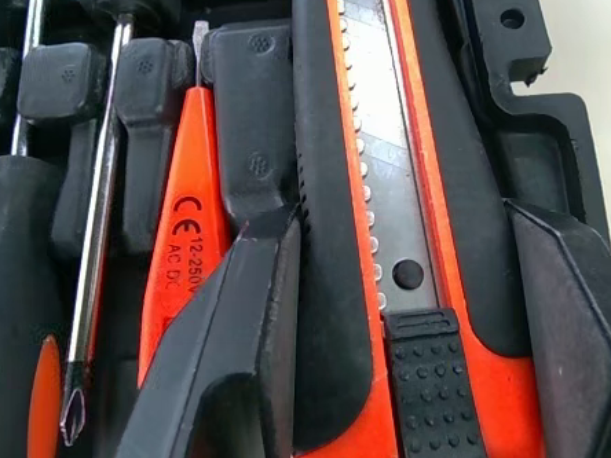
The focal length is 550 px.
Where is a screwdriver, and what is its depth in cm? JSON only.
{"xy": [191, 242], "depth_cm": 10.5}
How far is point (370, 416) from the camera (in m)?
0.088
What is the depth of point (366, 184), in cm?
10.8
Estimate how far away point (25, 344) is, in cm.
10.4
